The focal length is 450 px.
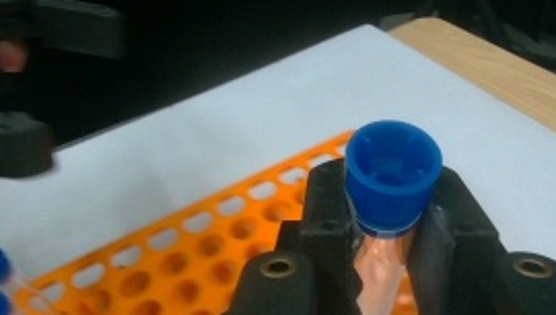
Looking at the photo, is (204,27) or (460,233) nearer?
(460,233)

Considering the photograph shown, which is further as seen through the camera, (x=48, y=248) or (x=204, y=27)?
(x=204, y=27)

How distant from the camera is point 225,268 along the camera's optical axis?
25.7cm

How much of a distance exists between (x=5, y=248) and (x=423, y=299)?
374mm

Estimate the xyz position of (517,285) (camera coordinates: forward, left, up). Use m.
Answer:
(0.059, -0.034, -0.018)

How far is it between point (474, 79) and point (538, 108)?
74 mm

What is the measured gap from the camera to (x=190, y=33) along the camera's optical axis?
1064mm

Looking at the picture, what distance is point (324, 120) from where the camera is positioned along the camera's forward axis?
1.362ft

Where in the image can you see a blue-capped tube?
[386, 227]

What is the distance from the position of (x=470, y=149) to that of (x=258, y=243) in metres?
0.20

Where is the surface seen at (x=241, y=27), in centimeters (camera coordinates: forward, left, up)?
(114.1, 8.4, 32.1)

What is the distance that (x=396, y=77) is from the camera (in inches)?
17.48

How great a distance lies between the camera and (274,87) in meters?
0.47

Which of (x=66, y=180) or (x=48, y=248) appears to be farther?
(x=66, y=180)

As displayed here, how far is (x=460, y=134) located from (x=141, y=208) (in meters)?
0.27

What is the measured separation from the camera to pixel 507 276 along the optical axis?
0.201 feet

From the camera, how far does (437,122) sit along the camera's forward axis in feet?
1.25

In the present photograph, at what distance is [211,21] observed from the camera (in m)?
1.08
